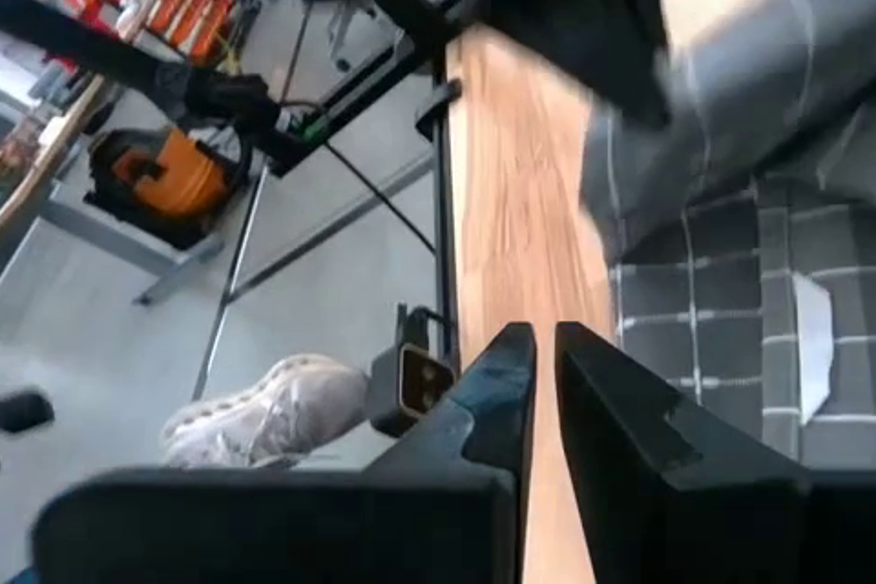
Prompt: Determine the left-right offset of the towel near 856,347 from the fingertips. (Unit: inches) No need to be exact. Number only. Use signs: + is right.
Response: +5

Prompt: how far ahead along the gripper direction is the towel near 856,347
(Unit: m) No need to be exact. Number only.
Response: 0.10

